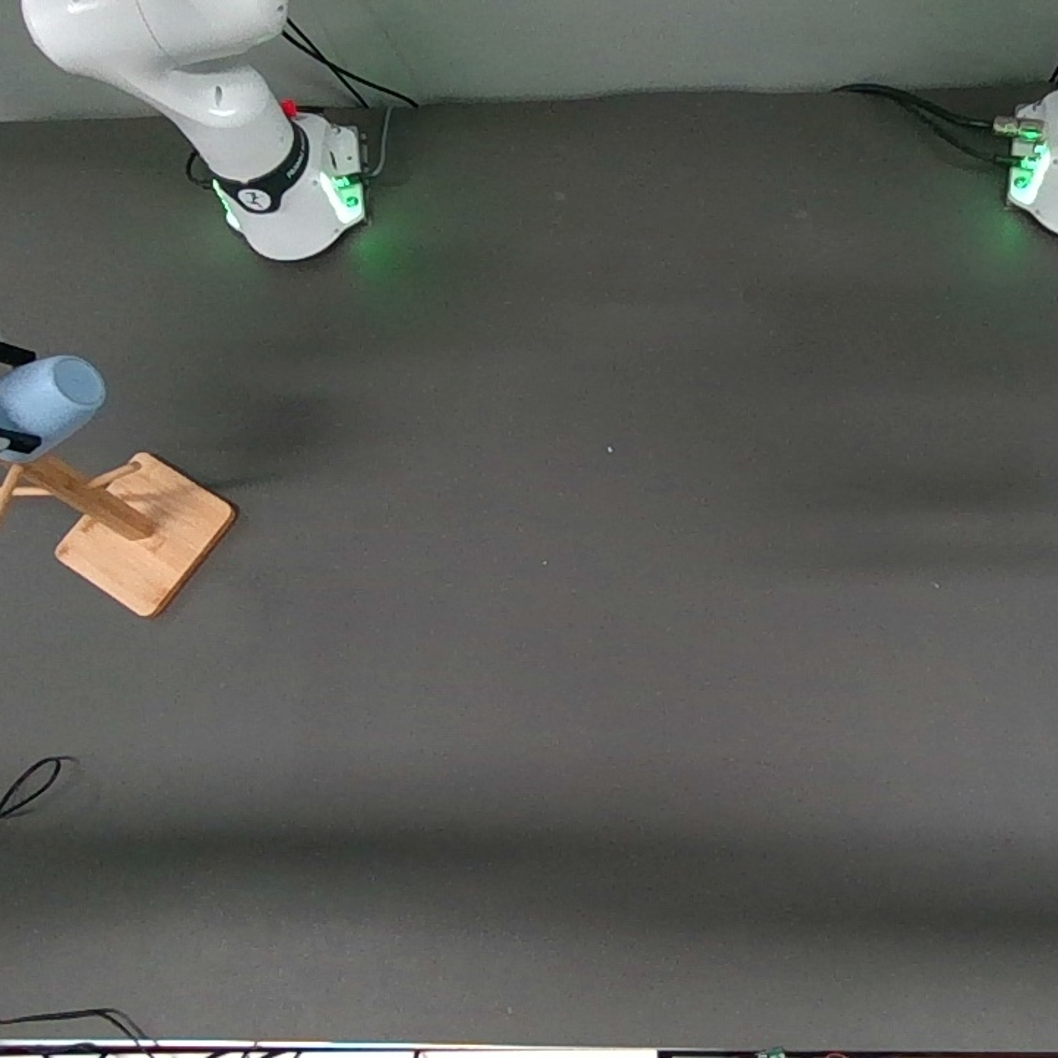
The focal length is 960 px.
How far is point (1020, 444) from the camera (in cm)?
113.0
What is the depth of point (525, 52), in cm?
128.4
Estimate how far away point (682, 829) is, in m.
0.999
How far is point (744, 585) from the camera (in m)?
1.086
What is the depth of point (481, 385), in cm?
118.9
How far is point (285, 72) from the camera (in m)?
1.320
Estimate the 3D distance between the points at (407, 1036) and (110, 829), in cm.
38.8
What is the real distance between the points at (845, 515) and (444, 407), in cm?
50.6
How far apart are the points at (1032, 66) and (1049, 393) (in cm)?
49.6
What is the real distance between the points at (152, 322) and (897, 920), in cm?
115.0
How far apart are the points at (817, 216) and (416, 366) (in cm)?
55.0
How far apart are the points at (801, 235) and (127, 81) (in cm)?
77.7
